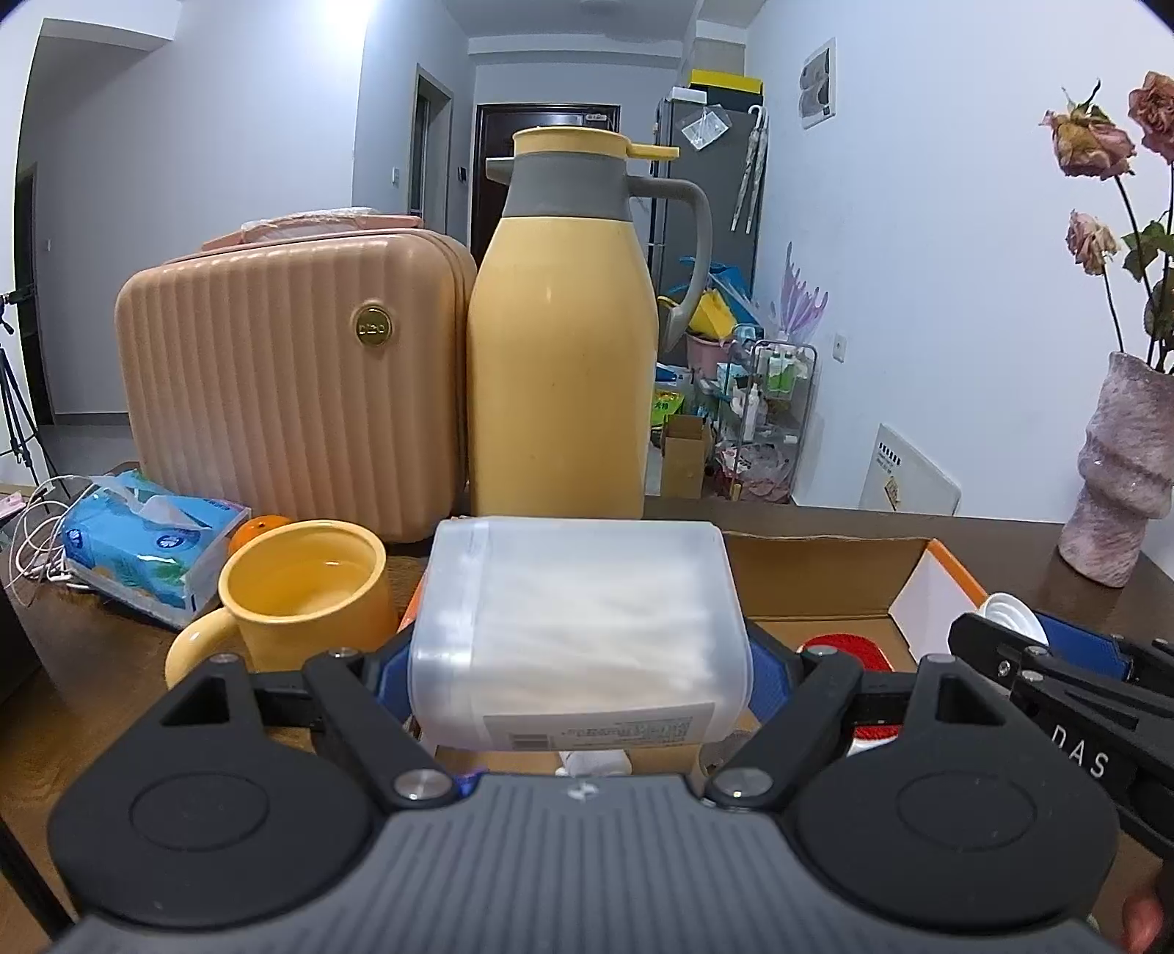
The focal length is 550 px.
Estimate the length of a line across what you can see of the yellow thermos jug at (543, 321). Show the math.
Physical size: about 14.1 cm
Edge pixels: (468, 311), (666, 338)
Apparent size = sqrt((666 - 468)^2 + (338 - 311)^2) = 200 px
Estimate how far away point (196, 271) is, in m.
0.300
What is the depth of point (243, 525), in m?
0.340
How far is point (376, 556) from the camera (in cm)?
27.3
